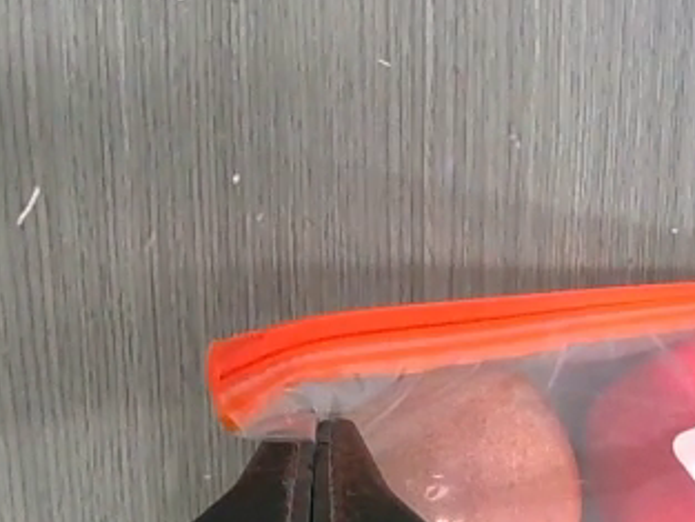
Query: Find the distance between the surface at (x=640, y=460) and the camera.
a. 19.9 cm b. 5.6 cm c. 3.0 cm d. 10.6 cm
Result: a
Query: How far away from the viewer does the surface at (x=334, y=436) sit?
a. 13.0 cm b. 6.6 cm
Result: a
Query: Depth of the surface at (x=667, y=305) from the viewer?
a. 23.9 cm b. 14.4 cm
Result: a
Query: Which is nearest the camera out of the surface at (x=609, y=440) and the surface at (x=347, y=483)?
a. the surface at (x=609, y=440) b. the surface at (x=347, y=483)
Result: b
